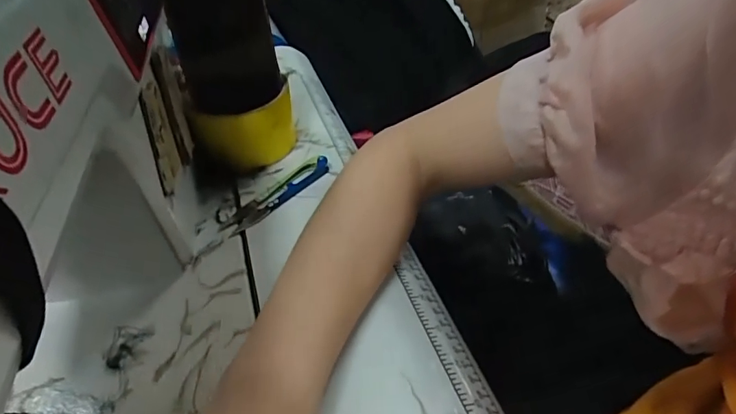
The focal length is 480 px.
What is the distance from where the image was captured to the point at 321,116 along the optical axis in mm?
491

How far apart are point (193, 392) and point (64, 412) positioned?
68mm

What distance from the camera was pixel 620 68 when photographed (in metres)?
0.236

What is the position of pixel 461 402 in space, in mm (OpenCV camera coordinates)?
(50, 104, 255)

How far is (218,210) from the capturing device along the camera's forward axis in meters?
0.383

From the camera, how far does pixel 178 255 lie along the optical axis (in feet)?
1.067

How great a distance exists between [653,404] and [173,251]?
37.7cm

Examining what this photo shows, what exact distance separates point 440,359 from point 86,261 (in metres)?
0.223

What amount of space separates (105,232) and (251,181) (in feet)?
0.445

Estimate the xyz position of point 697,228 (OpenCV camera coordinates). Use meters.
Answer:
(0.167, 0.011, 0.244)

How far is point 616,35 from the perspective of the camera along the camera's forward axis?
9.51 inches

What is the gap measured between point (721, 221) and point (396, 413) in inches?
7.36

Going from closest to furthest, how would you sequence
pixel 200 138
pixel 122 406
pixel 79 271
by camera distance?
pixel 122 406 < pixel 79 271 < pixel 200 138

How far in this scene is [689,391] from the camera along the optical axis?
36.7 cm

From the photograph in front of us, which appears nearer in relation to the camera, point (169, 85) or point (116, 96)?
point (116, 96)

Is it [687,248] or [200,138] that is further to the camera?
[200,138]

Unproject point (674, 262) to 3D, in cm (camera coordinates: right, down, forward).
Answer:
(16.3, 2.9, 25.6)

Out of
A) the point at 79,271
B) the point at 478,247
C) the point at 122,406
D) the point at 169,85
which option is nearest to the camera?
the point at 122,406

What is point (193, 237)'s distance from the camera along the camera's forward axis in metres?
0.359

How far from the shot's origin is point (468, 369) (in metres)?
0.279

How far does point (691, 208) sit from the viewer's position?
0.791 ft

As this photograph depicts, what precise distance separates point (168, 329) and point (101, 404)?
0.175ft
